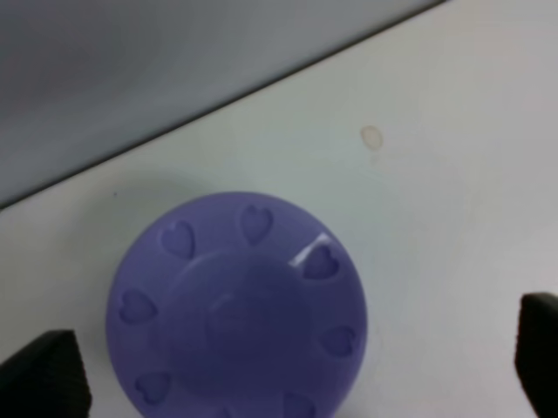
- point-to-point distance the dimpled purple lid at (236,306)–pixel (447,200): 0.096 m
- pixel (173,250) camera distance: 0.141 m
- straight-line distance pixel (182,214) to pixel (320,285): 0.042 m
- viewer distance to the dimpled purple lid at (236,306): 0.141 m
